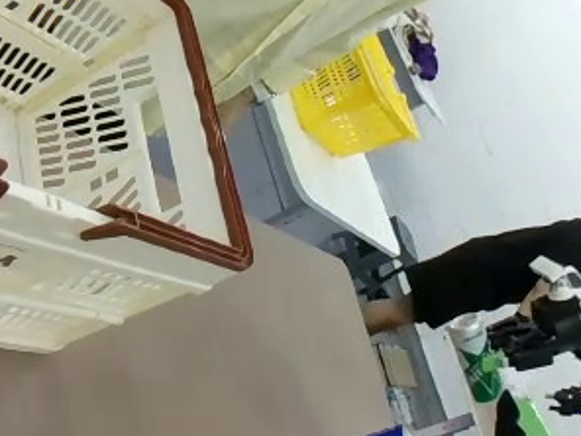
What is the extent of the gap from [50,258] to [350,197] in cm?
128.4

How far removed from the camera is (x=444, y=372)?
12.110 ft

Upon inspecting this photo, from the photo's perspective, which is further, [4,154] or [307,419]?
[307,419]

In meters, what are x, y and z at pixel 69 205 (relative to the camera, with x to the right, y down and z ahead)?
(-0.113, -0.007, 0.354)

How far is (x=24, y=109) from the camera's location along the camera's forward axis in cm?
64.4

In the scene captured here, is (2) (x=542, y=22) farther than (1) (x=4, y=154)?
Yes

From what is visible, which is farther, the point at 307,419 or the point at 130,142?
the point at 307,419

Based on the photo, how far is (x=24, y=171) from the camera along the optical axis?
62.2 centimetres

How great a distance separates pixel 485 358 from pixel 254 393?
1.283 feet

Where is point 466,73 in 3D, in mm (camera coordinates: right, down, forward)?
(1153, -943, 4501)

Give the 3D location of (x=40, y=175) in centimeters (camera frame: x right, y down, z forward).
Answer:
(-22.8, -3.9, 62.1)

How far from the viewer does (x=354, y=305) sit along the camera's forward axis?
1278 mm

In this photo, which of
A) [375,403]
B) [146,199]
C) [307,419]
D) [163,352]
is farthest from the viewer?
[375,403]

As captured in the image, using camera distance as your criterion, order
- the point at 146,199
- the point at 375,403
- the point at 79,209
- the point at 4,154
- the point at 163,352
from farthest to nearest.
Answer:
the point at 375,403 → the point at 163,352 → the point at 4,154 → the point at 146,199 → the point at 79,209

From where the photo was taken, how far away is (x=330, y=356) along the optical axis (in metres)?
1.092

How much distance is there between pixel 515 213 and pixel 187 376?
374.5cm

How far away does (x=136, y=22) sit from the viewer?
588 mm

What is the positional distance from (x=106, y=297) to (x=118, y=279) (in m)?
0.031

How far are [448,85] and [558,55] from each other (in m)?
0.754

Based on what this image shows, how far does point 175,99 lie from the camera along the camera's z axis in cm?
56.3

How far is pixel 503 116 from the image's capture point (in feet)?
14.156

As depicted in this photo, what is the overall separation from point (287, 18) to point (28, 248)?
0.563 m

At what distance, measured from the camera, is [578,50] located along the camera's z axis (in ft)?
13.595
